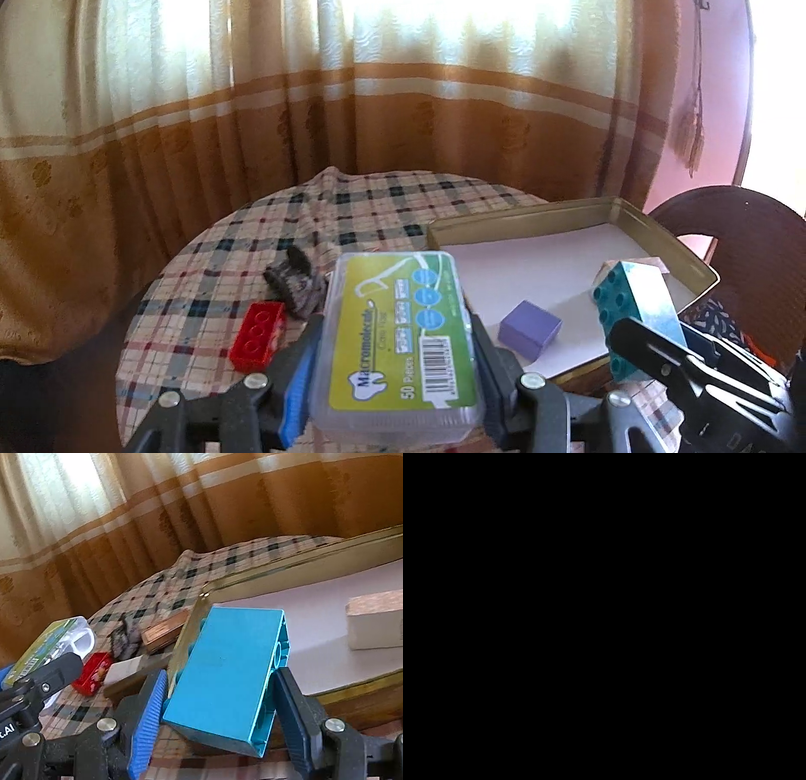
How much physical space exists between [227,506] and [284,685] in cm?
57.3

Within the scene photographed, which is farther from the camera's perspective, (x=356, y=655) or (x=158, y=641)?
(x=158, y=641)

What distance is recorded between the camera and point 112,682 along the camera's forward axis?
28.2cm

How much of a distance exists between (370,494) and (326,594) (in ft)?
1.047

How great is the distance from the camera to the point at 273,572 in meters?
0.301

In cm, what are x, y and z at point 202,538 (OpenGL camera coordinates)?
(0.0, 22.4, -73.6)

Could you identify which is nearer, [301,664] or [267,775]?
[267,775]

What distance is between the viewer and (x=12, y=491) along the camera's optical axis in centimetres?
97.2

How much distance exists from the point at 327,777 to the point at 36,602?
4.393 feet

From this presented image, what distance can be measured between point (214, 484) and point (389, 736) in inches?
23.32

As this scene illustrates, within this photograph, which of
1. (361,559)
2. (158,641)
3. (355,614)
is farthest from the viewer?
(158,641)

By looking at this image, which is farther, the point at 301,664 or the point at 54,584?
the point at 54,584

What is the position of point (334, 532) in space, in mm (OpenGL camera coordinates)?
(284, 179, -492)

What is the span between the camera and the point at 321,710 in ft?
0.269

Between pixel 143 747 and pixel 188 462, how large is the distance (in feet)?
2.157

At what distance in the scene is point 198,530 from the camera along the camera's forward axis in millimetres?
728

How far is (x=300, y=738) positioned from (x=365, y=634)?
0.451 ft

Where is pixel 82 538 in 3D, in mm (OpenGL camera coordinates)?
(-529, 338, -1042)

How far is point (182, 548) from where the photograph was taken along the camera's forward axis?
2.515 feet

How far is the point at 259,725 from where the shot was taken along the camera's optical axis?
10.3 cm

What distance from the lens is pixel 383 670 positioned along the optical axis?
0.160 meters

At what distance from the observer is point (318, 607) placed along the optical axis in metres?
0.258

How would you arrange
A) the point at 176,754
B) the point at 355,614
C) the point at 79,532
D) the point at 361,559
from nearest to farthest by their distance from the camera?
the point at 355,614 → the point at 176,754 → the point at 361,559 → the point at 79,532
